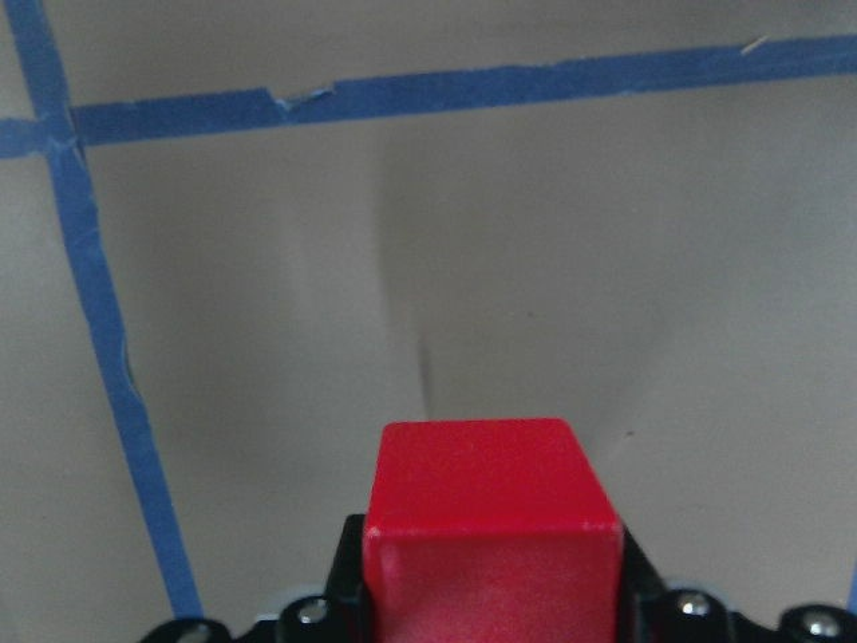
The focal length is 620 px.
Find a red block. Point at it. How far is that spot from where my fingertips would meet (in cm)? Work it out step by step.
Where the fingertips would meet: at (480, 546), depth ≈ 16.0 cm
Red block: at (492, 536), depth ≈ 11.9 cm
Forward = object depth - fingertip depth = 11.9 - 16.0 = -4.1 cm
Right of the fingertips ≈ -0.1 cm
Down from the fingertips ≈ -1.7 cm
Straight-line distance = √(forward² + right² + down²) = √((-4.1)² + (-0.1)² + (-1.7)²) = 4.4 cm
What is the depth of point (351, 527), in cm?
14.8
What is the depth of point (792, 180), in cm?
17.7
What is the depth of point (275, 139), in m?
0.16
